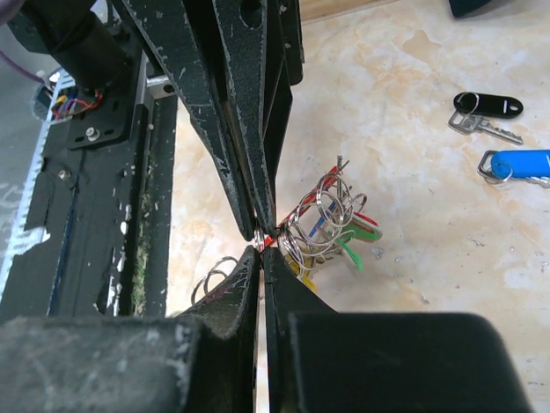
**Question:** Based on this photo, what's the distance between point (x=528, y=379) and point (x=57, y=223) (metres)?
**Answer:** 0.381 m

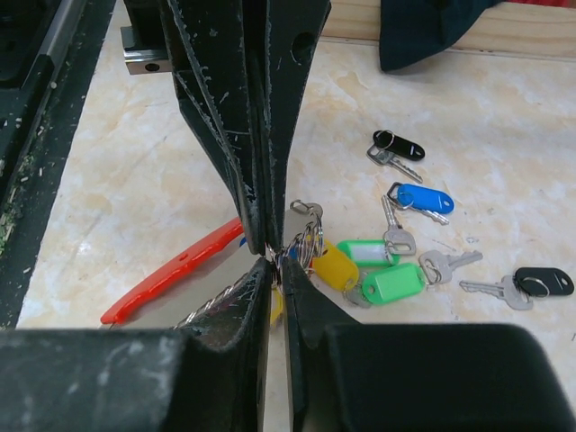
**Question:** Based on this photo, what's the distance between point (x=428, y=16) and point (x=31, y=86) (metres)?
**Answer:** 0.376 m

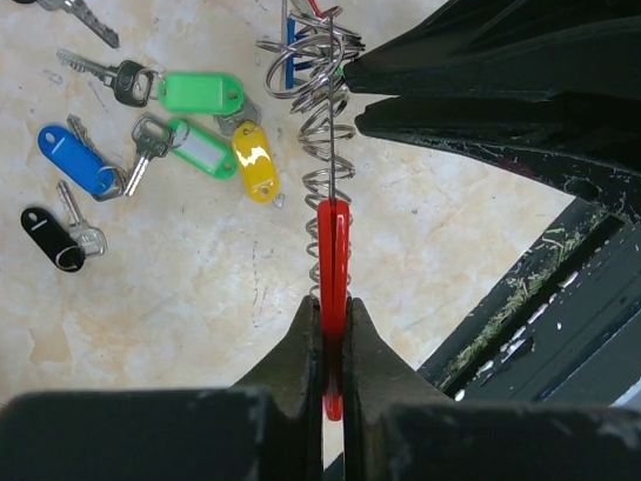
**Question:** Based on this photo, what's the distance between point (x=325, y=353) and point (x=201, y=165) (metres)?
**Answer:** 0.214 m

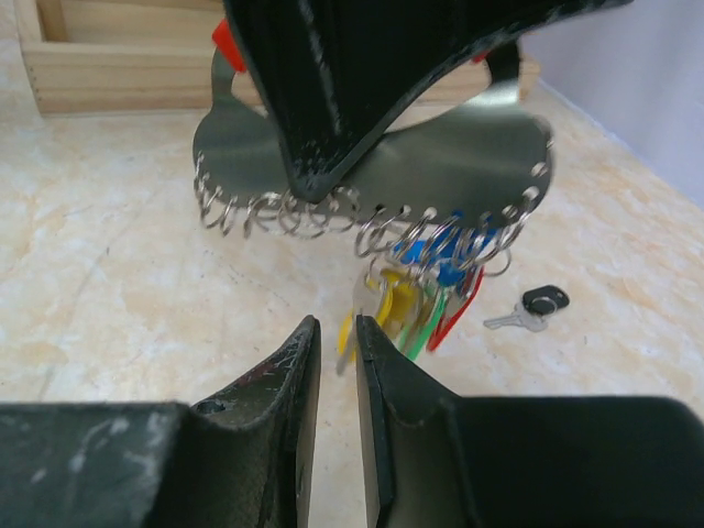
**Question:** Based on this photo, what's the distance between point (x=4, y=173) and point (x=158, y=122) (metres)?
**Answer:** 0.121 m

